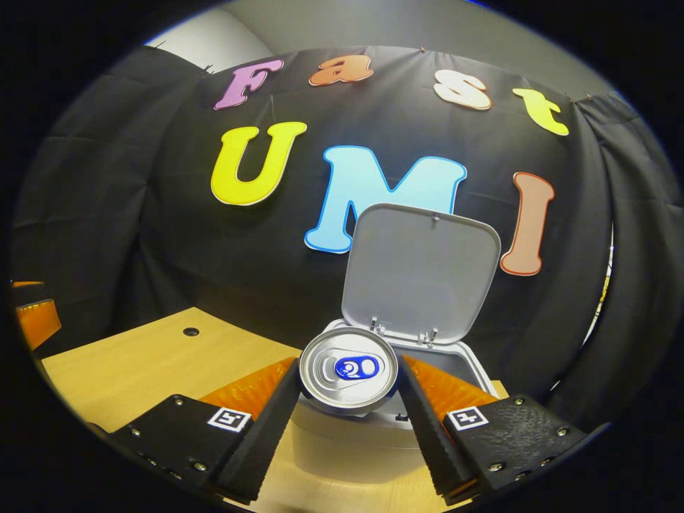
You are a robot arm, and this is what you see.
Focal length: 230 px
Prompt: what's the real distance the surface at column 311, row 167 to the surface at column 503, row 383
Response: ~937 mm

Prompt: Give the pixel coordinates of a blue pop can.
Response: column 349, row 370

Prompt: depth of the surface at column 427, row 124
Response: 457 mm, roughly.

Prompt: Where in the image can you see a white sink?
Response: I can't tell, because I don't see any white sink.

